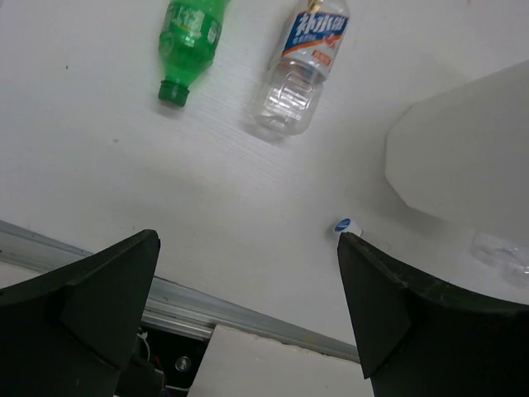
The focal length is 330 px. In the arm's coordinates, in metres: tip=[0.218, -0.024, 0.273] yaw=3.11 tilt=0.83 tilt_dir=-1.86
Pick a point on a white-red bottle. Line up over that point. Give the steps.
White-red bottle: at (302, 70)
Where the gripper would land: (197, 195)
Error right in the image ≈ 0.114 m
Error up in the image ≈ 0.144 m
Image right, in the arm's axes = (cos(yaw), sin(yaw)) = (cos(3.11), sin(3.11)) = (-1.000, 0.032)
Image up, in the arm's axes = (-sin(yaw), cos(yaw)) = (-0.032, -1.000)
Move = error right · image right + error up · image up = 0.114 · (-1.000, 0.032) + 0.144 · (-0.032, -1.000) = (-0.119, -0.140) m
Goal = tip + move = (0.218, -0.024) + (-0.119, -0.140) = (0.099, -0.164) m
Distance to move = √((-0.119)² + (-0.140)²) = 0.184 m
Already lined up (within 0.02 m)? 0.184 ≥ 0.02, so no
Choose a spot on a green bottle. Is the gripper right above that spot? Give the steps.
Green bottle: at (188, 41)
Where the gripper would land: (197, 195)
Error right in the image ≈ -0.011 m
Error up in the image ≈ 0.163 m
Image right, in the arm's axes = (cos(yaw), sin(yaw)) = (cos(3.11), sin(3.11)) = (-1.000, 0.032)
Image up, in the arm's axes = (-sin(yaw), cos(yaw)) = (-0.032, -1.000)
Move = error right · image right + error up · image up = -0.011 · (-1.000, 0.032) + 0.163 · (-0.032, -1.000) = (0.006, -0.163) m
Goal = tip + move = (0.218, -0.024) + (0.006, -0.163) = (0.224, -0.187) m
Distance to move = √(0.006² + (-0.163)²) = 0.163 m
Lined up (within 0.02 m)? 0.163 ≥ 0.02, so no
